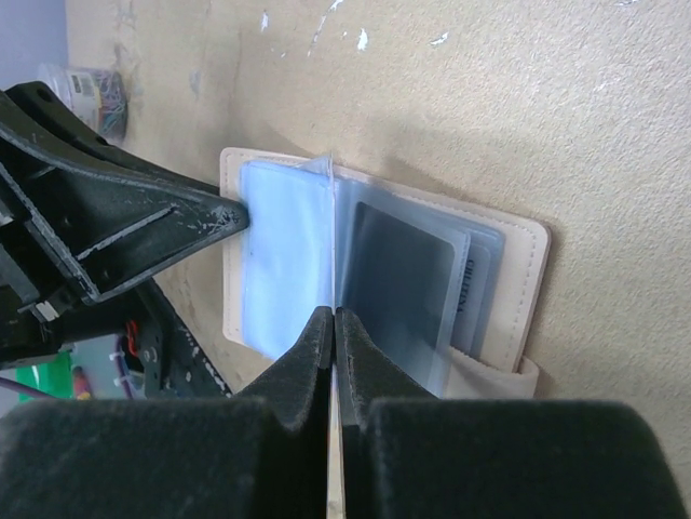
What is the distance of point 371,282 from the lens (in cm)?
17.7

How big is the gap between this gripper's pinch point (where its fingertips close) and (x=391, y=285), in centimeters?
3.0

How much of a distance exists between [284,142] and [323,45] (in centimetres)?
4.8

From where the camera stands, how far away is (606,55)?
0.115m

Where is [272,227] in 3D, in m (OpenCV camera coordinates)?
(-0.034, -0.015, 0.218)

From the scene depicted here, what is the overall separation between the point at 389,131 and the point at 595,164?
74 mm

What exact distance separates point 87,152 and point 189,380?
0.673 feet

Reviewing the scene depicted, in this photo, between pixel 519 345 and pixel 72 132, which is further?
pixel 72 132

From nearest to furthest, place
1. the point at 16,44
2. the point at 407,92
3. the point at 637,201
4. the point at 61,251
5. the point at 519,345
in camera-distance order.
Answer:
the point at 637,201 < the point at 519,345 < the point at 407,92 < the point at 61,251 < the point at 16,44

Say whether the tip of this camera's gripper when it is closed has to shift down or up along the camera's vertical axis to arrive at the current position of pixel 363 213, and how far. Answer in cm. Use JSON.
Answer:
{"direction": "up", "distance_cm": 3.5}

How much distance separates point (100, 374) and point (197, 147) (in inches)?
17.00

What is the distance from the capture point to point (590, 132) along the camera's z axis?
0.120 metres

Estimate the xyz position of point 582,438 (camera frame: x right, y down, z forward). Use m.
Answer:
(0.016, 0.012, 0.032)

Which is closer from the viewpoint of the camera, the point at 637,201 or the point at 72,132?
the point at 637,201

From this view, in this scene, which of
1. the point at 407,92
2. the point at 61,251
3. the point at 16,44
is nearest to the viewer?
the point at 407,92

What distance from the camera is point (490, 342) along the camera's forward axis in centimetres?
14.6

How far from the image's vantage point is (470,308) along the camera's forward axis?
0.149 metres

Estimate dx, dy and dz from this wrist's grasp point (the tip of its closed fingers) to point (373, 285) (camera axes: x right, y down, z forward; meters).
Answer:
(0.014, -0.008, 0.028)

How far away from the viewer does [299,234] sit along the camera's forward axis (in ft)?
0.674

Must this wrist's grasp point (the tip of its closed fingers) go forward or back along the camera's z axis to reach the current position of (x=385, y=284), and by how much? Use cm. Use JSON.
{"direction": "forward", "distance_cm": 2.3}

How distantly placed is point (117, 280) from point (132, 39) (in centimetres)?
23.0

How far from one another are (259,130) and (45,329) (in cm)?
27.3

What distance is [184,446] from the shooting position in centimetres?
3.2

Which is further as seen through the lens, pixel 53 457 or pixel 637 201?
pixel 637 201

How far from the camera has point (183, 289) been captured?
35.2 cm

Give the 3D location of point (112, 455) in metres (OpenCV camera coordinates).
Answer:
(-0.016, 0.013, 0.031)

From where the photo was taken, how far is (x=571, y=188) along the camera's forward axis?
0.412 ft
